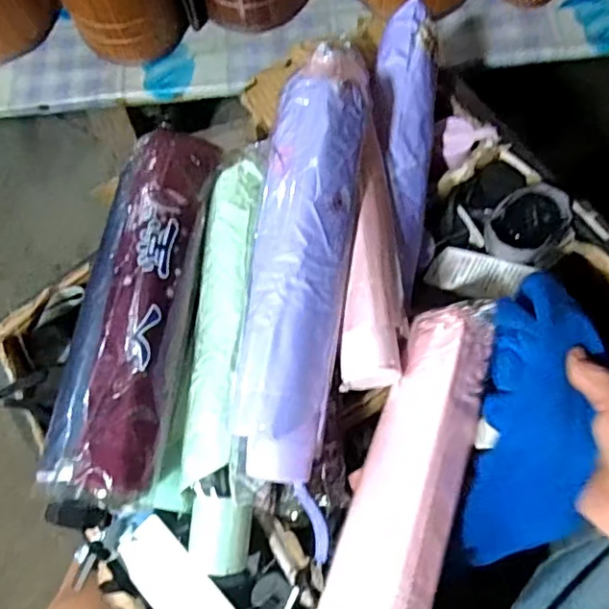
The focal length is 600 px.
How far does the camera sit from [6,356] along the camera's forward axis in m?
0.488

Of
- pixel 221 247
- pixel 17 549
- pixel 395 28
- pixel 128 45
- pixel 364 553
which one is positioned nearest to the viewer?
pixel 364 553

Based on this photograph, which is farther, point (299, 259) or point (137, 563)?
point (137, 563)

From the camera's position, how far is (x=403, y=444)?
1.248 feet

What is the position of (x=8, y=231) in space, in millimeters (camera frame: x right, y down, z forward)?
(-563, -140, 1143)

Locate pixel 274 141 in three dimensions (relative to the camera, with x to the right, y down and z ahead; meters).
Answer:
(-0.021, -0.112, 0.414)

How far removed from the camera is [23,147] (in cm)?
121.1

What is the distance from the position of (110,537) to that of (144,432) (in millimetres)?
116

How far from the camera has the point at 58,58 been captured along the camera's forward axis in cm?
71.6

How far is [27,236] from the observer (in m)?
1.136

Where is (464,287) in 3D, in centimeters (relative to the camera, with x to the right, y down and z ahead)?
(12.8, -1.3, 48.1)

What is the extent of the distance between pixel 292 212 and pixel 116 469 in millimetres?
193

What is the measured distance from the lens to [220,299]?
0.406m

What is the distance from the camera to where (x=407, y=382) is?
397 mm

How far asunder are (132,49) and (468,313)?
1.659 ft

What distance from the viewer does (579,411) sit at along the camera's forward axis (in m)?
0.359

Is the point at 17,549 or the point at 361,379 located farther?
the point at 17,549

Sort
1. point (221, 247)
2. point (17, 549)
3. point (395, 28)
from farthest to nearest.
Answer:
point (17, 549), point (395, 28), point (221, 247)

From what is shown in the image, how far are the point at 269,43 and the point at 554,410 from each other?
534 millimetres

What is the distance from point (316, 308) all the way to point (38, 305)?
0.860 ft

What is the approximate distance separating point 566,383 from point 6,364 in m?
0.417

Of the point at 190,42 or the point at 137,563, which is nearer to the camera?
the point at 137,563

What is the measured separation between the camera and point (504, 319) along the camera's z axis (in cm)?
40.1
